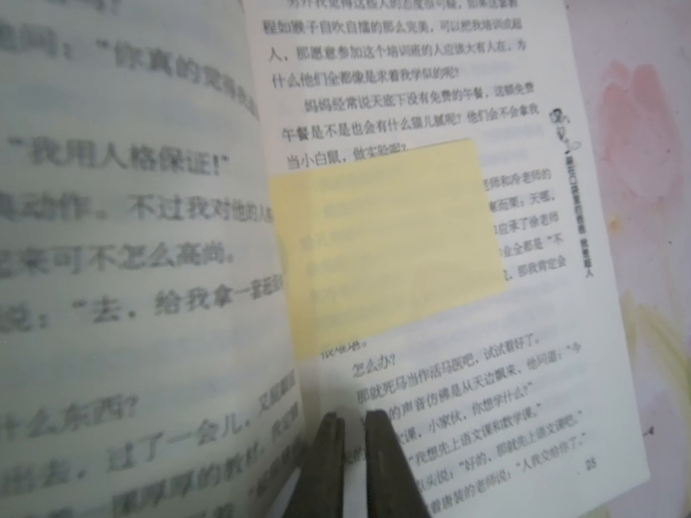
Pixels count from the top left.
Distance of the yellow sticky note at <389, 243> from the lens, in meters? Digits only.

0.11

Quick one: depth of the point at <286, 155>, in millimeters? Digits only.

104

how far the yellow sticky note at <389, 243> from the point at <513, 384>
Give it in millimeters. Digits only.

71

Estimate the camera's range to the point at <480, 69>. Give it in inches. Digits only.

5

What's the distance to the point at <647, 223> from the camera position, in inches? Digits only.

6

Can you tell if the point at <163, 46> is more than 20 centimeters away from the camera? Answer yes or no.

no

